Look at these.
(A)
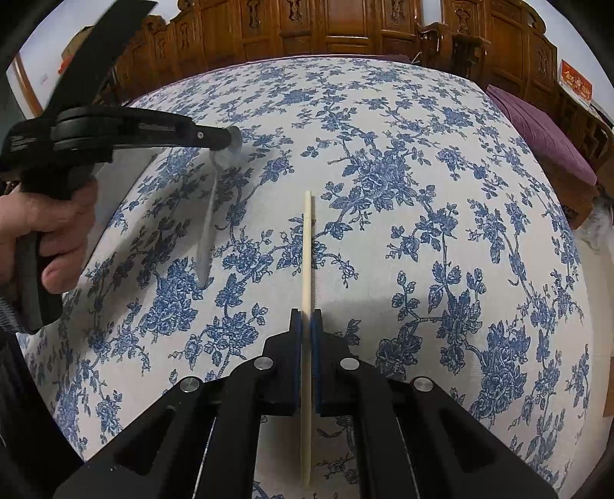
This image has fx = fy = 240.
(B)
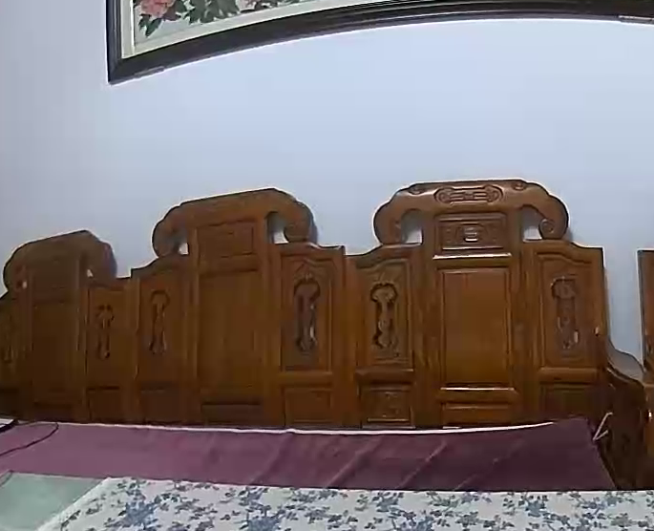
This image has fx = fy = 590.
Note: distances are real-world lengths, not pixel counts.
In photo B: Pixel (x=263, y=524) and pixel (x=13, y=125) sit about 75.4 inches from each other.
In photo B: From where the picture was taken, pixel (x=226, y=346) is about 67.5 inches away.
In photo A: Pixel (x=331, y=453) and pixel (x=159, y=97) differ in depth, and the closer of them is pixel (x=331, y=453).
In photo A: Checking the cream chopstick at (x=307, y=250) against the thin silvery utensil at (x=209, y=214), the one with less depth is the cream chopstick.
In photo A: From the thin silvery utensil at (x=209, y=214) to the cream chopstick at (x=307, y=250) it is 3.7 inches.
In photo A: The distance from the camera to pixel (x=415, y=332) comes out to 4.8 inches.
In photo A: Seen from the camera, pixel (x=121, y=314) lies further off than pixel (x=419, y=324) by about 1.0 inches.
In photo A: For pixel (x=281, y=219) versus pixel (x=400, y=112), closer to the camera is pixel (x=281, y=219).
